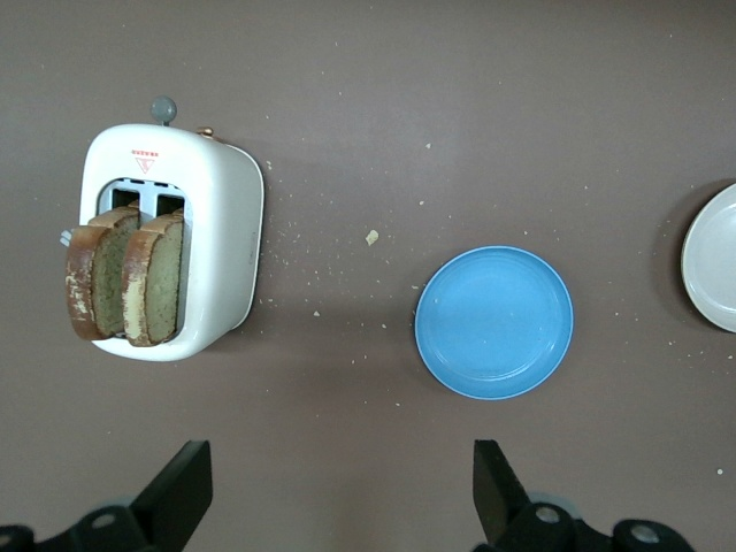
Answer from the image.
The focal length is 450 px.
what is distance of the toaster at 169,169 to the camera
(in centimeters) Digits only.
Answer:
39.5
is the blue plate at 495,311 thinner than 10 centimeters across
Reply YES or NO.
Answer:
NO.
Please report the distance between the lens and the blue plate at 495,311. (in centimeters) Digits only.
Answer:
57.1
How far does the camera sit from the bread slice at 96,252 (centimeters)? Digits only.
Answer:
34.2
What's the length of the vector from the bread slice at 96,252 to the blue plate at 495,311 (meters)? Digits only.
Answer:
0.441
